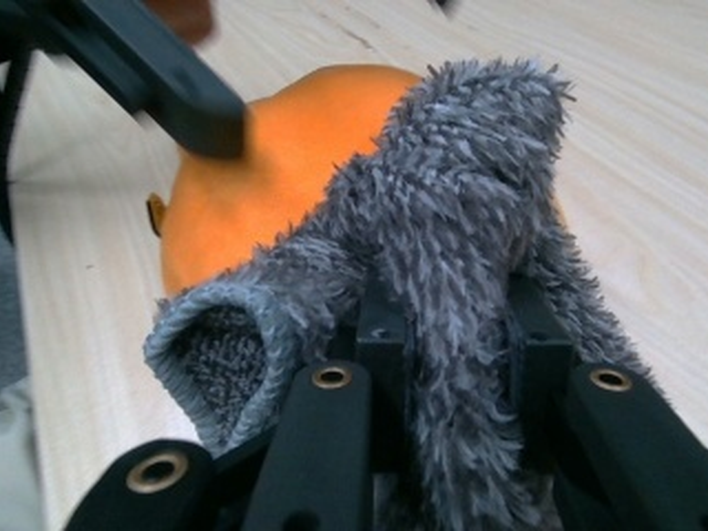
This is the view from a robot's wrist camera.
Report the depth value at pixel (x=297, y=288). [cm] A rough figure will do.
Maybe 9 cm.
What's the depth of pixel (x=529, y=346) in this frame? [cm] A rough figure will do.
Looks like 7 cm.
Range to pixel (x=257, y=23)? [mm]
439 mm.
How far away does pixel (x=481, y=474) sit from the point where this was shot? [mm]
Close to 69 mm.
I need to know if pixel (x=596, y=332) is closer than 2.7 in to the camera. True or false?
False.
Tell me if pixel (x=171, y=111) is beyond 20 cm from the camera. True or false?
False.
